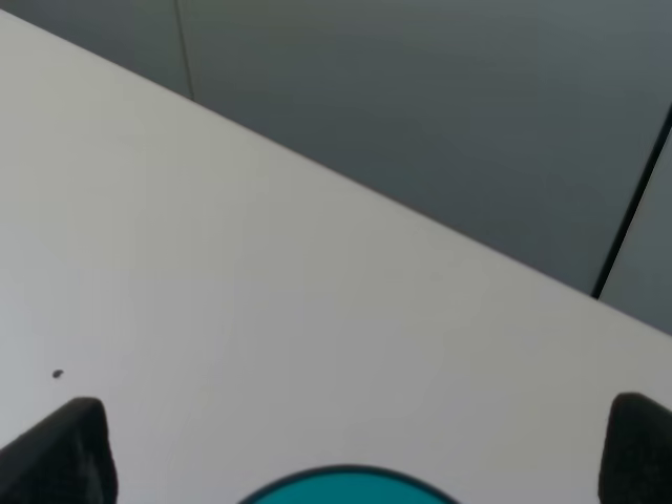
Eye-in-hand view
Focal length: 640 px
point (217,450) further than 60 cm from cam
No.
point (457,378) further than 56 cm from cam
No.
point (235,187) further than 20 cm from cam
Yes.
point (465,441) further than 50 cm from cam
No.
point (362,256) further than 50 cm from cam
No.
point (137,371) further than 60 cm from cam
No.
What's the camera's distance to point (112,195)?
33.3 cm.
